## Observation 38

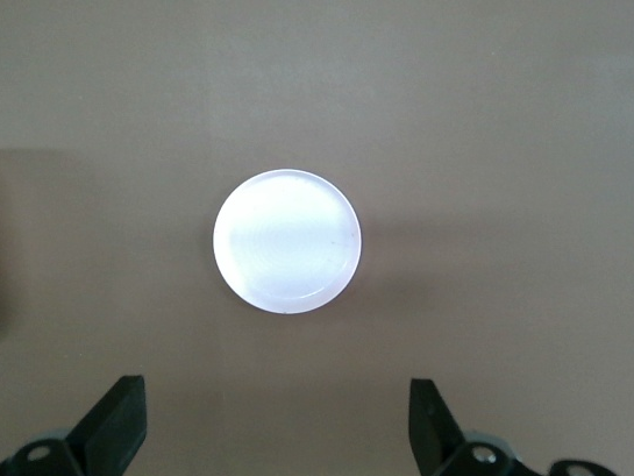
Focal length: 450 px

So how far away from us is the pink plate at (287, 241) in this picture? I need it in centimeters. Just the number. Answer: 58.0
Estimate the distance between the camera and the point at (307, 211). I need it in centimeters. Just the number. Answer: 57.3
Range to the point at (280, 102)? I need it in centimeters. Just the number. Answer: 54.9
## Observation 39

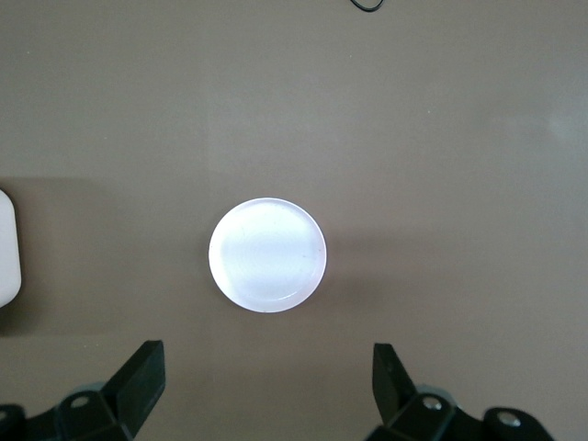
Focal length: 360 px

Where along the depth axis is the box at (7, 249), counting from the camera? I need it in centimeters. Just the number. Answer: 53.2
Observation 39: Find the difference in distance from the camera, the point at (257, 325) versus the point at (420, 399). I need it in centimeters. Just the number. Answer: 48.5
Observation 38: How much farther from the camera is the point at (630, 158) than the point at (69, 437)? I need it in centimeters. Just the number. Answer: 44.8
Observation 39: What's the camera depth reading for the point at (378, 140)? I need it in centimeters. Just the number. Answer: 56.2
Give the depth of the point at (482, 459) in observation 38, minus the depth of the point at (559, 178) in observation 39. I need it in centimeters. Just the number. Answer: -47.2
